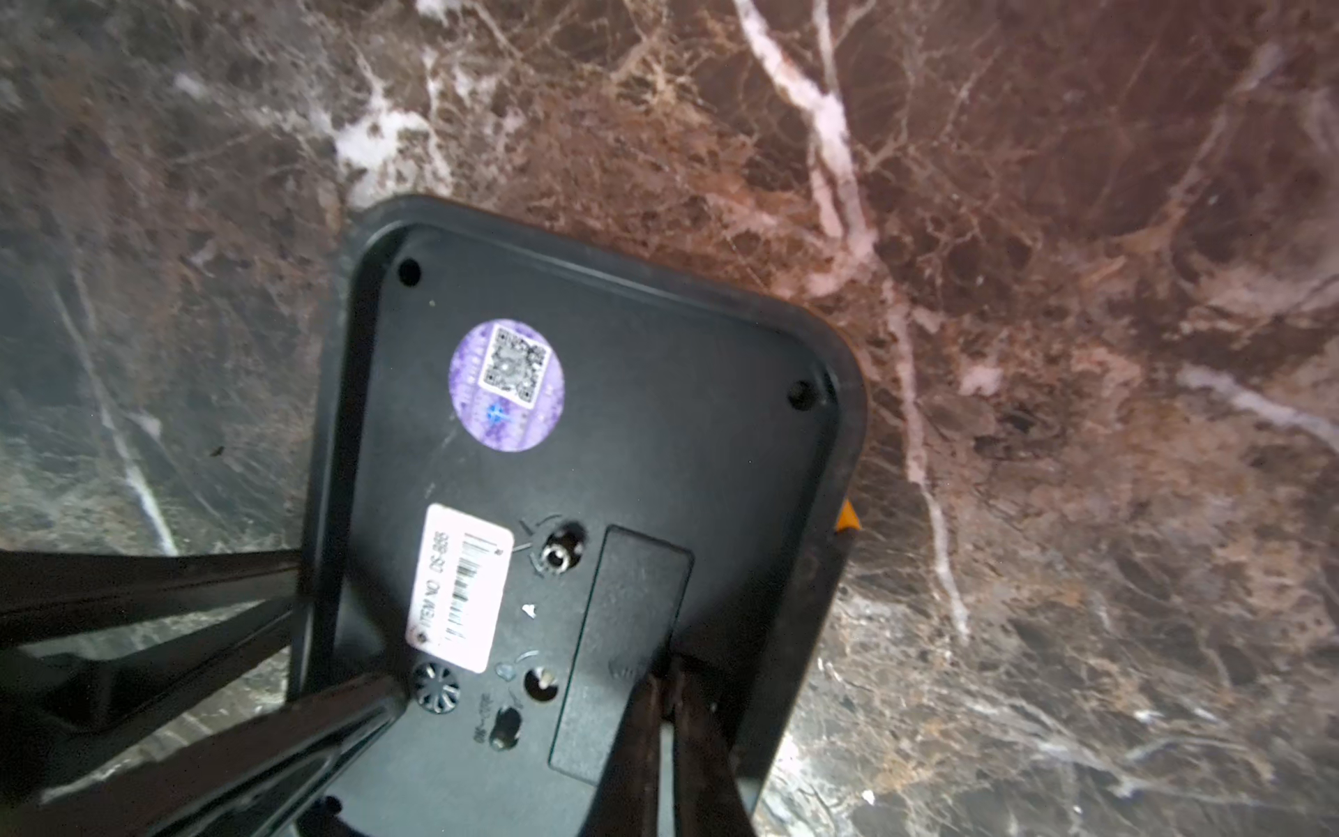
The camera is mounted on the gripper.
Along whichever side is longest, how long is the closed battery cover?
A. 0.112m
B. 0.025m
C. 0.053m
=> C
How far should the jaws open to grab the closed battery cover? Answer in metres.
=> 0.015m.
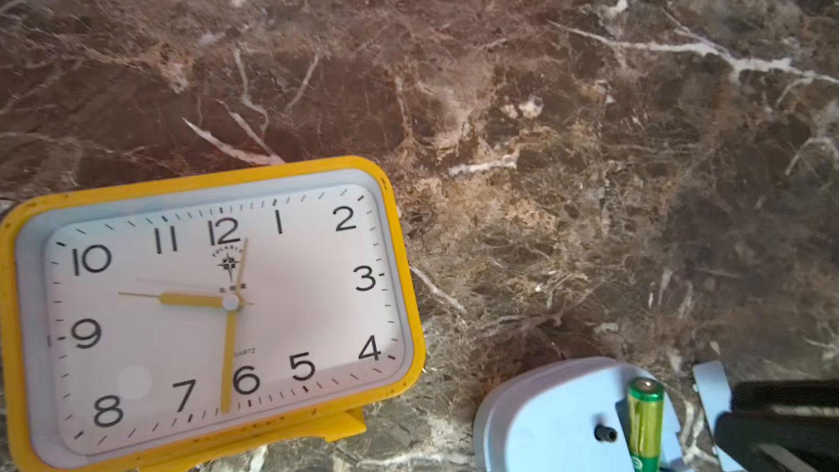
How far should the jaws open to grab the yellow rectangular plastic clock?
A. 0.342m
B. 0.054m
C. 0.185m
D. 0.100m
=> D
